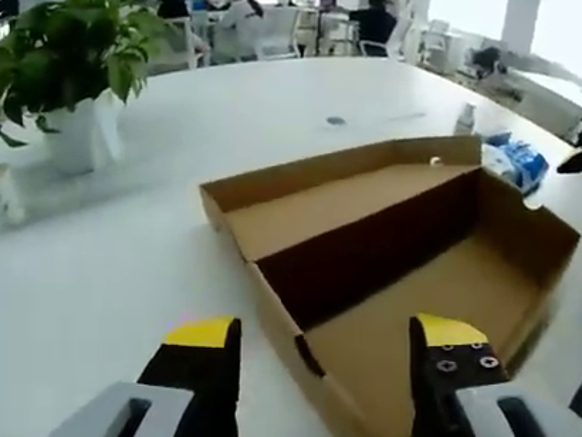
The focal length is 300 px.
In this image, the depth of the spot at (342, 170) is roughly 0.397 m.
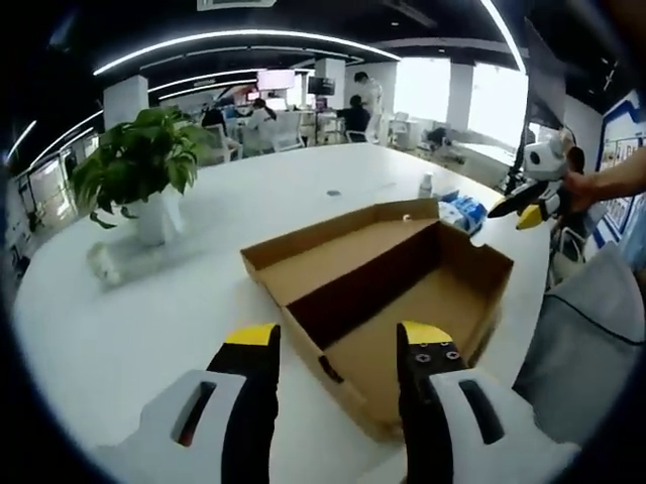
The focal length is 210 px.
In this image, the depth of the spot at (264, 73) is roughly 2.486 m.
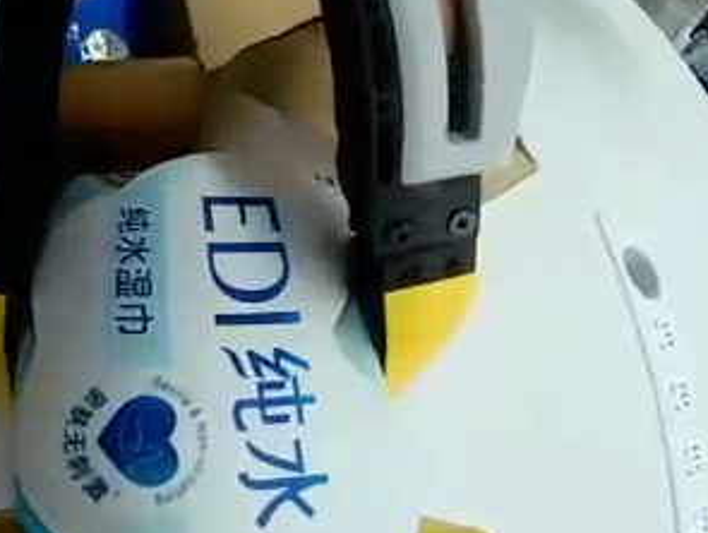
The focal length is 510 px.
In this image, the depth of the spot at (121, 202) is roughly 0.098 m.
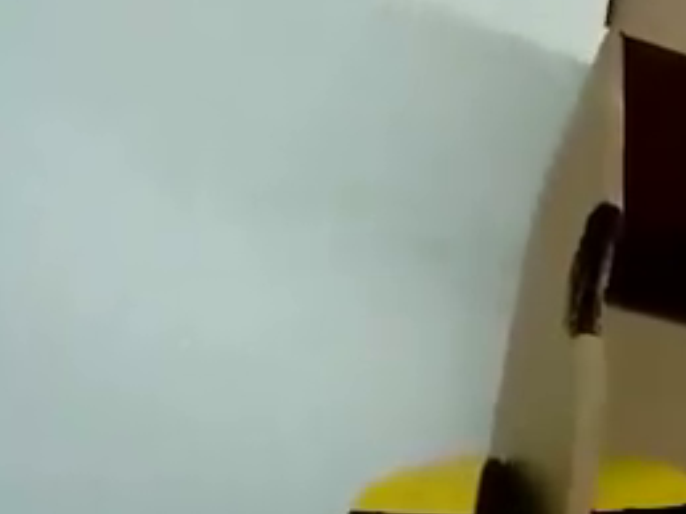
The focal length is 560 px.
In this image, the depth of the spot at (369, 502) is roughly 0.090 m.
